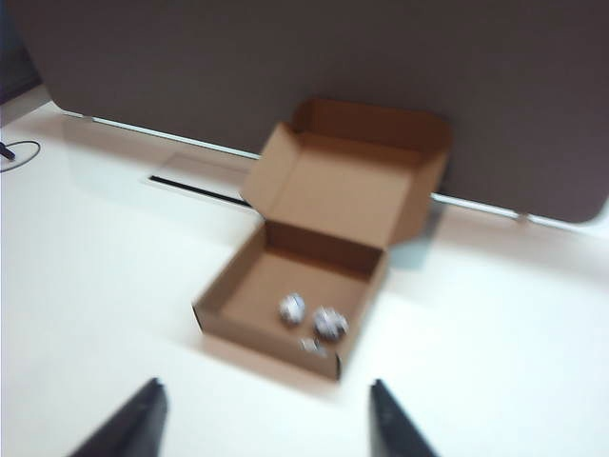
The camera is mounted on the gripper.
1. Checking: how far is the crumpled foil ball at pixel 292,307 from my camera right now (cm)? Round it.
58 cm
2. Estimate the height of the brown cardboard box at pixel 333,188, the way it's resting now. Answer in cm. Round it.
16 cm
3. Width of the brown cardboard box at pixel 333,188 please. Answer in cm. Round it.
24 cm
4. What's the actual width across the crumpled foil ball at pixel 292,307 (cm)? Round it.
3 cm
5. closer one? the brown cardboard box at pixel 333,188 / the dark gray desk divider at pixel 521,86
the dark gray desk divider
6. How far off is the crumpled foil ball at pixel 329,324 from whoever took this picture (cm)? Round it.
55 cm
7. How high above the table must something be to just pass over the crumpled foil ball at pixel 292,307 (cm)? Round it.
3 cm
